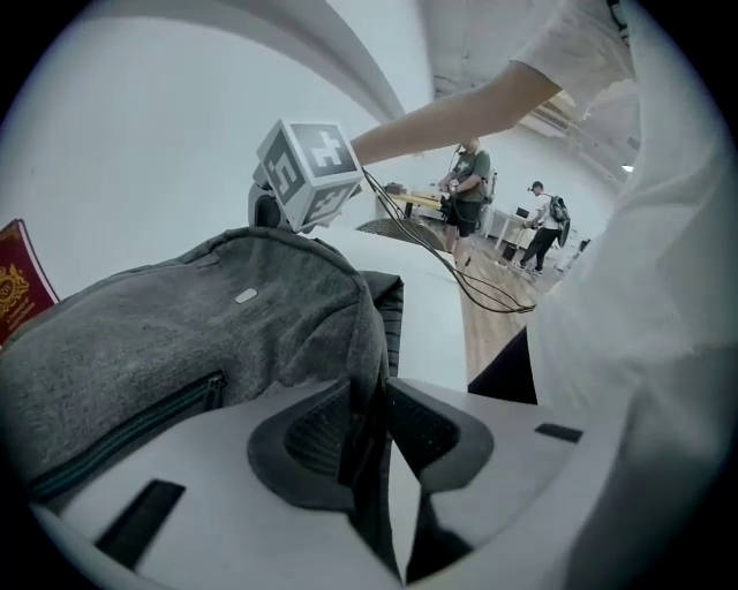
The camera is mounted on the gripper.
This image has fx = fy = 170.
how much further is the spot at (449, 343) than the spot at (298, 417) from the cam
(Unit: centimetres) 12.5
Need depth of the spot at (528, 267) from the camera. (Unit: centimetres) 237.3
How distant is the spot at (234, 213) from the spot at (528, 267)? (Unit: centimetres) 373.3
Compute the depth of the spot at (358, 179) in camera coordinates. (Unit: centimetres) 14.9
